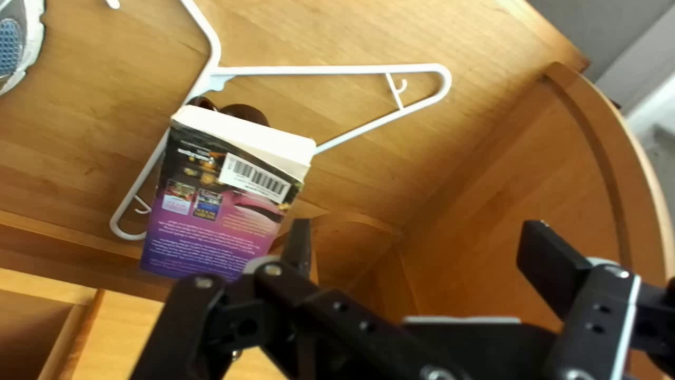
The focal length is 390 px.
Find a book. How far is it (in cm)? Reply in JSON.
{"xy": [221, 211], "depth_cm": 31.8}
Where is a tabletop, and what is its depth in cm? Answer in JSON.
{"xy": [69, 138], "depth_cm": 38.5}
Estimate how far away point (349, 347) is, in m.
0.08
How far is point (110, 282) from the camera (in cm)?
47.8
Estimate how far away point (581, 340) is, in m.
0.08
